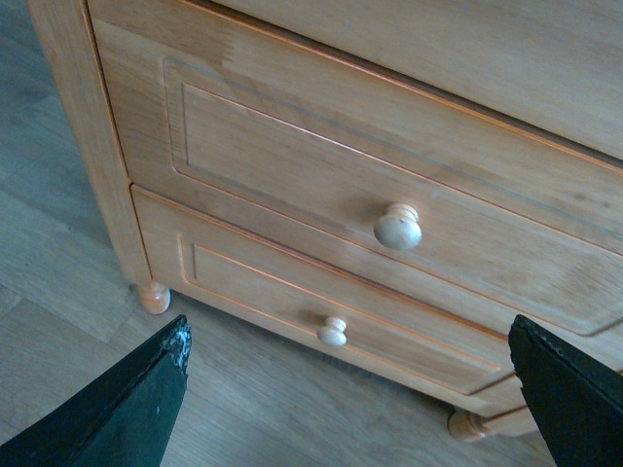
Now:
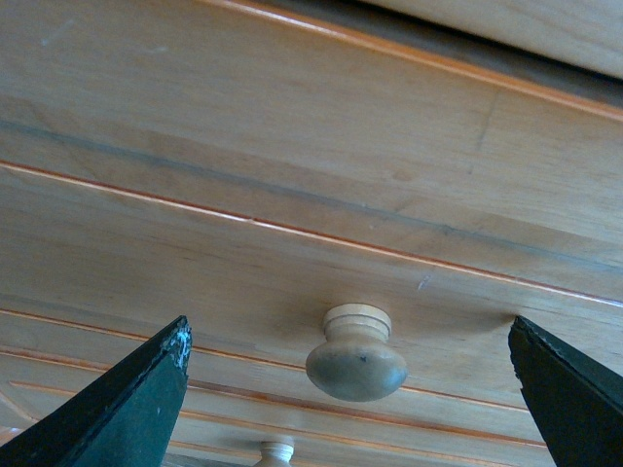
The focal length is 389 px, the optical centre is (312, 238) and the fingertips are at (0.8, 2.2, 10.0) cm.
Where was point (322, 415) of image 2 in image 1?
[371, 291]
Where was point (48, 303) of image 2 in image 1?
[250, 187]
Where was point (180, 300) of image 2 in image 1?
[318, 192]
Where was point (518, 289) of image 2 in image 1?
[478, 203]
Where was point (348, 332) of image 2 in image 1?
[397, 212]
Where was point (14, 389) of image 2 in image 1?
[192, 250]
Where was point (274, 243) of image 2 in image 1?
[371, 165]
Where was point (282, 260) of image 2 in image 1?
[372, 174]
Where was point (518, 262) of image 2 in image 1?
[477, 188]
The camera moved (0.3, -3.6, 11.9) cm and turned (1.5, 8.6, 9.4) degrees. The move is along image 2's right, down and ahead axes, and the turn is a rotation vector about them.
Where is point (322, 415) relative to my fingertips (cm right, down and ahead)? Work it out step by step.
In image 1: (371, 291)
Lens distortion: small
With the camera's turn undone = (371, 291) rotated by (-1.5, -8.6, -9.4) degrees = (321, 295)
Parallax in y = 295 − 415 = -120 px
Pixels from centre = 295 − 238 = 57 px
Depth = (focal length × move down − pixels from centre × move ahead) ÷ parallax = (389 × (-3.6) − 57 × 11.9) ÷ (-120) = (-1400.4 − 678.3) ÷ (-120) = -2078.7 ÷ (-120) = 17.3 cm
Right of the camera = (x − centre x) × depth ÷ focal length = (322 − 312) × 17.3 ÷ 389 = 0.4 cm
Down from the camera = (y − centre y) × depth ÷ focal length = (415 − 238) × 17.3 ÷ 389 = 7.9 cm
Offset = (right, down, depth) − fingertips = (0.4, 7.9, 17.3) − (0.8, 2.2, 10.0) = (-0.4, 5.7, 7.3) cm
Would closing now pinch that exact spot? no
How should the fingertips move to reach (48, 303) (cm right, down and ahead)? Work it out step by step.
In image 1: (250, 187)
Lens distortion: small
With the camera's turn undone = (250, 187) rotated by (-1.5, -8.6, -9.4) degrees = (182, 212)
Parallax in x = 182 − 48 = 134 px
Pixels from centre = 182 − 312 = -130 px
Depth = (focal length × move right − pixels from centre × move ahead) ÷ parallax = (389 × 0.3 − (-130) × 11.9) ÷ 134 = (116.7 − (-1547)) ÷ 134 = 1663.7 ÷ 134 = 12.4 cm
Right of the camera = (x − centre x) × depth ÷ focal length = (48 − 312) × 12.4 ÷ 389 = -8.4 cm
Down from the camera = (y − centre y) × depth ÷ focal length = (303 − 238) × 12.4 ÷ 389 = 2.1 cm
Offset = (right, down, depth) − fingertips = (-8.4, 2.1, 12.4) − (0.8, 2.2, 10.0) = (-9.2, -0.1, 2.4) cm
Would closing now pinch that exact spot? no
